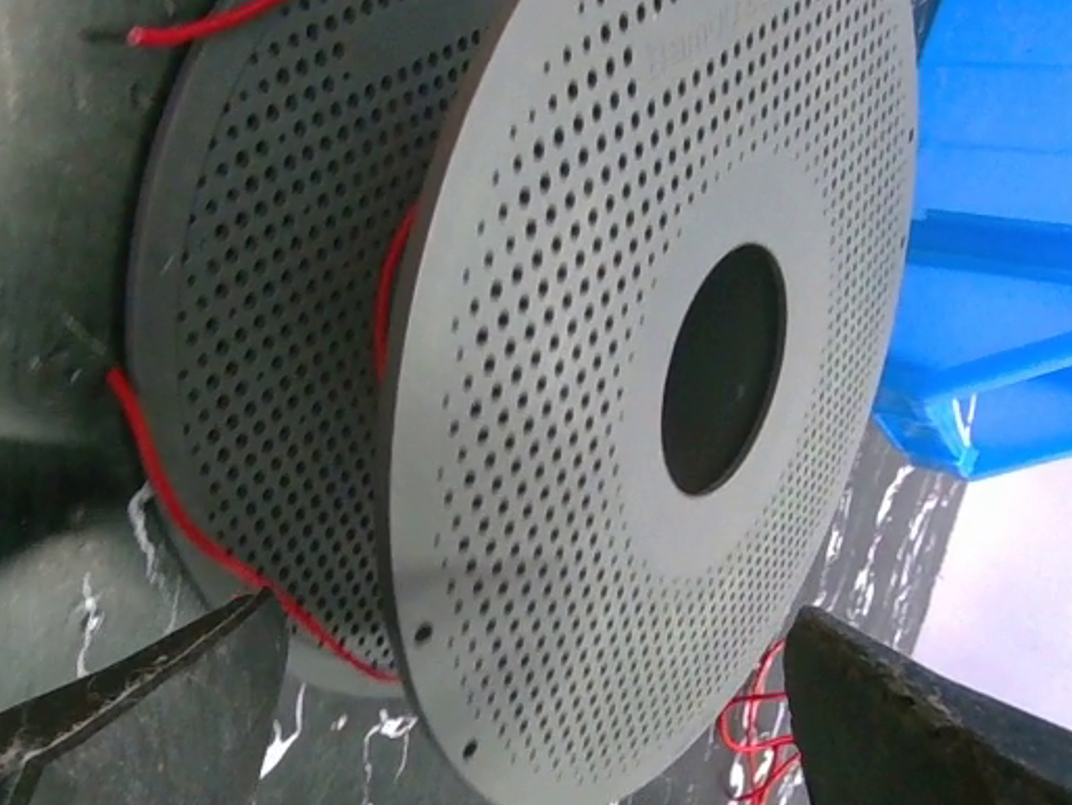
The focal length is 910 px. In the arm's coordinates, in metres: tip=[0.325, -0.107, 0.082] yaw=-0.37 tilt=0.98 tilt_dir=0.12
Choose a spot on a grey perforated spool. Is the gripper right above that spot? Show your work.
Grey perforated spool: pixel (676, 161)
Spot straight below the gripper: (518, 607)
Gap right in the image ≈ 0.042 m
Gap up in the image ≈ 0.067 m
Image right, in the arm's axes = (cos(yaw), sin(yaw)) = (cos(-0.37), sin(-0.37)) = (0.932, -0.362)
Image up, in the arm's axes = (-sin(yaw), cos(yaw)) = (0.362, 0.932)
Move = gap right * image right + gap up * image up = 0.042 * (0.932, -0.362) + 0.067 * (0.362, 0.932) = (0.063, 0.047) m
Target = tip + move = (0.325, -0.107) + (0.063, 0.047) = (0.388, -0.060) m
Distance to move = sqrt(0.063^2 + 0.047^2) = 0.079 m
Lined up (within 0.02 m)? 0.079 >= 0.02, so no
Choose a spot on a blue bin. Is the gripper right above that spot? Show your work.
Blue bin: pixel (995, 422)
Spot straight below the gripper: (518, 607)
Gap right in the image ≈ 0.398 m
Gap up in the image ≈ -0.094 m (as if seen from straight overhead; perspective puts the point's pixel above the landing spot)
Image right, in the arm's axes = (cos(yaw), sin(yaw)) = (cos(-0.37), sin(-0.37)) = (0.932, -0.362)
Image up, in the arm's axes = (-sin(yaw), cos(yaw)) = (0.362, 0.932)
Move = gap right * image right + gap up * image up = 0.398 * (0.932, -0.362) + (-0.094) * (0.362, 0.932) = (0.337, -0.232) m
Target = tip + move = (0.325, -0.107) + (0.337, -0.232) = (0.662, -0.339) m
Distance to move = sqrt(0.337^2 + (-0.232)^2) = 0.409 m
Lined up (within 0.02 m)? 0.409 >= 0.02, so no
